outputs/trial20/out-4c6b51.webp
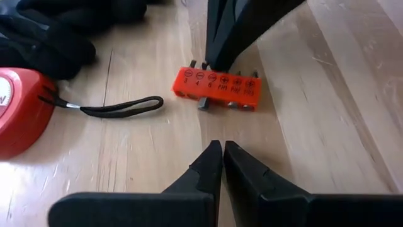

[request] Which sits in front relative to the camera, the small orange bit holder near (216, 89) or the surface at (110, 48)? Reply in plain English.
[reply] The small orange bit holder near (216, 89), by the look of it.
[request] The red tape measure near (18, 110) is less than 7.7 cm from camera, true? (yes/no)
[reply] no
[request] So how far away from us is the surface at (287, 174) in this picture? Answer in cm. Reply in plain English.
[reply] Depth: 10 cm.
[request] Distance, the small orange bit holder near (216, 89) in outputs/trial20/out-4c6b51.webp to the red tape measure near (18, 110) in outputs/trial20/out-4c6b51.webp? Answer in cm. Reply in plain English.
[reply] About 11 cm.
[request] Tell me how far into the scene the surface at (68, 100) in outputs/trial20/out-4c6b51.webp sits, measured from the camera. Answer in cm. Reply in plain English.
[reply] The surface at (68, 100) in outputs/trial20/out-4c6b51.webp sits about 14 cm away.
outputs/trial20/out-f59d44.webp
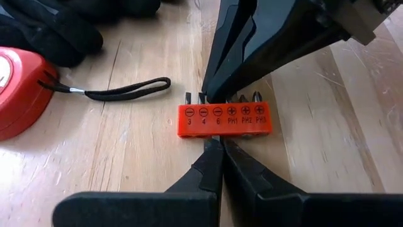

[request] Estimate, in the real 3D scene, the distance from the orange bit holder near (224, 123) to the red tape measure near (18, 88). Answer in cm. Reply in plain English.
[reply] Best guess: 12 cm.
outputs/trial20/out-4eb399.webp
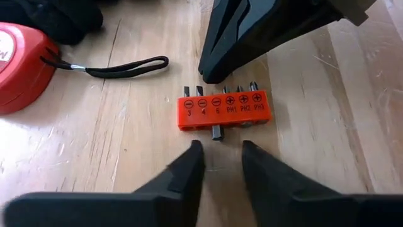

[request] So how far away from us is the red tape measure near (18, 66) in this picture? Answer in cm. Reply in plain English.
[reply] 12 cm from the camera.
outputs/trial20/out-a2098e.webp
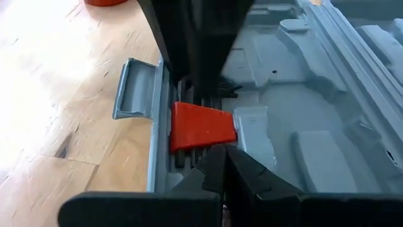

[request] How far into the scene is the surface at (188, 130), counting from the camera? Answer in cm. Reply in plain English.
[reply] 10 cm from the camera.
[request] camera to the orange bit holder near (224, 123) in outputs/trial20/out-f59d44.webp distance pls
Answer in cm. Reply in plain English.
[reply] 11 cm from the camera.
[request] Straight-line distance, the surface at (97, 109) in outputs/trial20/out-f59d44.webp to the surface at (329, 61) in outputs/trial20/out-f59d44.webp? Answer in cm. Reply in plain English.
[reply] Roughly 15 cm in a straight line.
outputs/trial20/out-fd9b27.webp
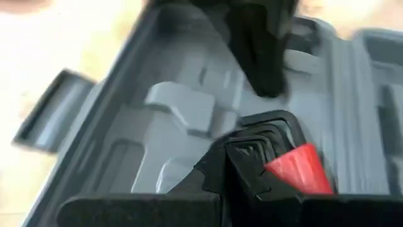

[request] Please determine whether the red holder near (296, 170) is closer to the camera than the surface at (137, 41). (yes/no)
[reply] yes
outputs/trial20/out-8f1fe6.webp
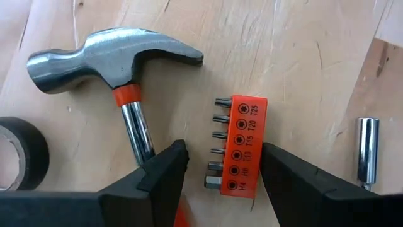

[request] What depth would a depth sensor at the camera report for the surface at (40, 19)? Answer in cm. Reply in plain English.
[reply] Its depth is about 10 cm.
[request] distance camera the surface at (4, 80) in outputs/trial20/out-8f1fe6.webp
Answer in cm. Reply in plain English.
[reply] Close to 10 cm.
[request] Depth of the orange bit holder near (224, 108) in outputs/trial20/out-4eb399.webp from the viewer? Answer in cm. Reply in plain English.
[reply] It's about 11 cm away.
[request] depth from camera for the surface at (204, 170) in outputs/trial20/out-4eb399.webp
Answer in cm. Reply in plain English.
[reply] Its depth is about 10 cm.
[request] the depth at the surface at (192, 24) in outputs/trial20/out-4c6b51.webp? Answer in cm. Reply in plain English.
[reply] Close to 15 cm.
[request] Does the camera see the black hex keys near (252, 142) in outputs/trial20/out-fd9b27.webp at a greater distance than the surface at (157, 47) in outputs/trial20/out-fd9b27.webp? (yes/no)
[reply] no
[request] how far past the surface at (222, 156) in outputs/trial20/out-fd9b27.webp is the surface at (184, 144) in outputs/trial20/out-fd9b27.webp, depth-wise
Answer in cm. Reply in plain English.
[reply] About 3 cm.
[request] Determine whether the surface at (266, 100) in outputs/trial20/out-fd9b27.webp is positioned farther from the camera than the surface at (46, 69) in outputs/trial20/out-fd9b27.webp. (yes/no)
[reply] no
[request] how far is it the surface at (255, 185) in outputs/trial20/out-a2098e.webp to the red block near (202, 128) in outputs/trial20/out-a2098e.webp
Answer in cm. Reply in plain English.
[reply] About 5 cm, straight-line.
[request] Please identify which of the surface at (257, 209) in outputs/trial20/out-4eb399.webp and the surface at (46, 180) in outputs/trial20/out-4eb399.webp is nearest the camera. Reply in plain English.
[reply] That would be the surface at (257, 209) in outputs/trial20/out-4eb399.webp.
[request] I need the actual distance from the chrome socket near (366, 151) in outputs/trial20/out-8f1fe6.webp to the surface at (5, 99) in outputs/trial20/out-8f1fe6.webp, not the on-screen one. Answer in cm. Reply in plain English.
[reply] roughly 18 cm
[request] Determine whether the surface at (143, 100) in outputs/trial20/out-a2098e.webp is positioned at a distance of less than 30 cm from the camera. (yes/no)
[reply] yes
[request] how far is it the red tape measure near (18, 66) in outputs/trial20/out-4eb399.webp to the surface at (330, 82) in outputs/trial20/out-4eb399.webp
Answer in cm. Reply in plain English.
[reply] I get 18 cm.
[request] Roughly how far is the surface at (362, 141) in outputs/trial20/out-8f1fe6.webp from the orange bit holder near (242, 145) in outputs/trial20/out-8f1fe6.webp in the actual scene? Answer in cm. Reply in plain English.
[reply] 6 cm
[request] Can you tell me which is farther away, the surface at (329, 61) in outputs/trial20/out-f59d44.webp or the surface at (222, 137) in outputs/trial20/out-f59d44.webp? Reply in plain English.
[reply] The surface at (329, 61) in outputs/trial20/out-f59d44.webp lies farther out.
